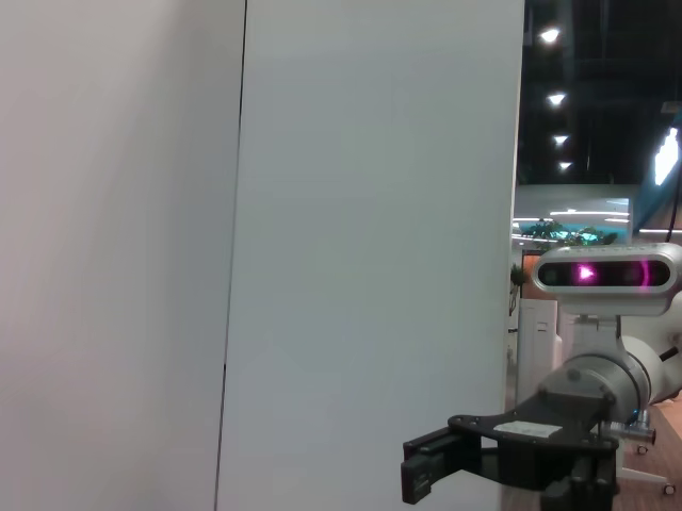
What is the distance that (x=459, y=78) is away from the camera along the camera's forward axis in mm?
793

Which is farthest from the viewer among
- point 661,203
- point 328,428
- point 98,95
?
point 661,203

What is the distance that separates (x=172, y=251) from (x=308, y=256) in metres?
0.174

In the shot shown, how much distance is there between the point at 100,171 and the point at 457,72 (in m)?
0.434

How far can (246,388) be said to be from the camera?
0.886m

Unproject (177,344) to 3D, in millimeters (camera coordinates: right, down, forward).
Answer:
(-200, 111, 834)

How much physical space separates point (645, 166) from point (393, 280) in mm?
4335

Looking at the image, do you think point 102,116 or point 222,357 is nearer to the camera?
point 102,116

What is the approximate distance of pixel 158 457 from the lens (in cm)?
82.4

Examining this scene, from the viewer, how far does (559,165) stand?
4714mm

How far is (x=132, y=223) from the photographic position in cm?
76.6

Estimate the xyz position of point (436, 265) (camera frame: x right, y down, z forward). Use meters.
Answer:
(0.127, 0.009, 0.802)

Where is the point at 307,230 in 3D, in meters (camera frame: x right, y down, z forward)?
(-0.035, -0.037, 0.856)

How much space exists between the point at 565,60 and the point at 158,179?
412.9 cm

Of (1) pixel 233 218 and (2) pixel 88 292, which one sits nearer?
(2) pixel 88 292

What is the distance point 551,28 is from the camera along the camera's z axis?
4028 millimetres

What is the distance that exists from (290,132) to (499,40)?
0.283m

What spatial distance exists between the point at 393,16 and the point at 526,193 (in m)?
4.128

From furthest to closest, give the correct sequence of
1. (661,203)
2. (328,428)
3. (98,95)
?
(661,203), (328,428), (98,95)

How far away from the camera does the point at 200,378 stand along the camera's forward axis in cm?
86.8

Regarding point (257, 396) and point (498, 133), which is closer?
point (498, 133)

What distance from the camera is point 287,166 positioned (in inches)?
34.06

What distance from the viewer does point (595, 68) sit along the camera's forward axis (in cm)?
434.4
